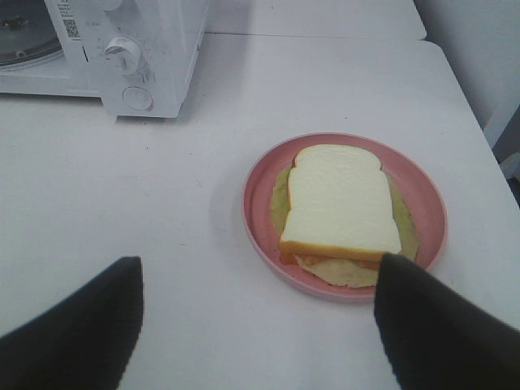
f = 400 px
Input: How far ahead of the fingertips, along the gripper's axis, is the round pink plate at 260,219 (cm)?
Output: about 28.6 cm
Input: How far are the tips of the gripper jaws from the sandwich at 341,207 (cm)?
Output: about 28.0 cm
